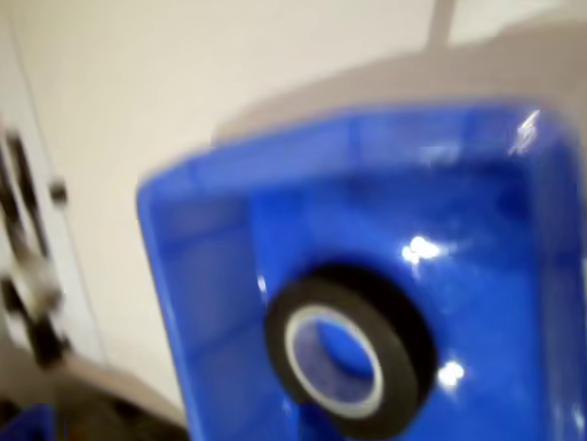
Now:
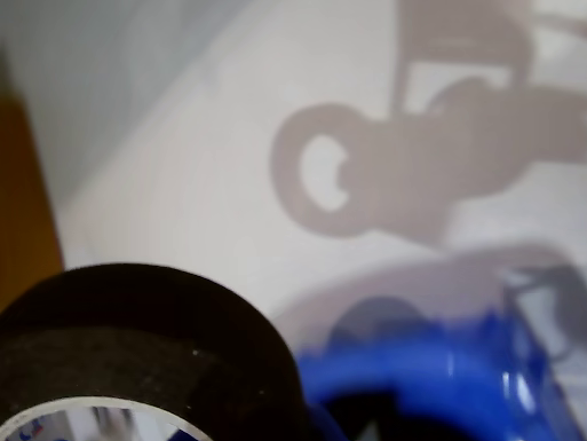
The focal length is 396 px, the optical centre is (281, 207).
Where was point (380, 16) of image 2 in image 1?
out of view
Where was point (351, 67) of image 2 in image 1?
out of view
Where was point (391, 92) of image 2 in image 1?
out of view
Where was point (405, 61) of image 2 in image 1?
out of view
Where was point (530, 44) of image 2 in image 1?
out of view
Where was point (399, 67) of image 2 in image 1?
out of view
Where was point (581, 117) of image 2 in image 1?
out of view
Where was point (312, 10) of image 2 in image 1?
out of view
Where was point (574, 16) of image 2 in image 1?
out of view
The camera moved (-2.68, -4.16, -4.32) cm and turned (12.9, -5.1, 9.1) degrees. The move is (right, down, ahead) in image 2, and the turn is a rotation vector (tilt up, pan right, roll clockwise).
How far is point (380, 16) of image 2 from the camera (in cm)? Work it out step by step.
Same point in image 1: out of view, so can't triangulate
Estimated depth ≈ 16.9 cm
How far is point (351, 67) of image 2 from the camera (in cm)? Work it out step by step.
Same point in image 1: out of view, so can't triangulate
Estimated depth ≈ 18.4 cm
